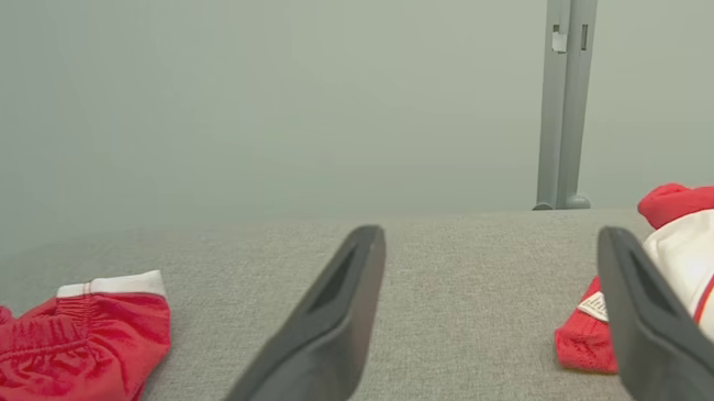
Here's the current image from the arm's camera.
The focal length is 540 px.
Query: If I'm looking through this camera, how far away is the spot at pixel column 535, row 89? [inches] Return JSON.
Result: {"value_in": 29.0}
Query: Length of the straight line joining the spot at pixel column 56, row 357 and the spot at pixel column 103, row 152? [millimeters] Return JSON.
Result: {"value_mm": 596}
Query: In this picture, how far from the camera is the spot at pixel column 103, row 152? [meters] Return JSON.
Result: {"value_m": 0.836}
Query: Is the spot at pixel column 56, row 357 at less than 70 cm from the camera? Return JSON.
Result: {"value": true}
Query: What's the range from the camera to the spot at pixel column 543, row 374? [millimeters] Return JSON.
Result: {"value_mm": 282}
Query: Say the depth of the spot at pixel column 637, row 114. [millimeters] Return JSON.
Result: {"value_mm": 743}
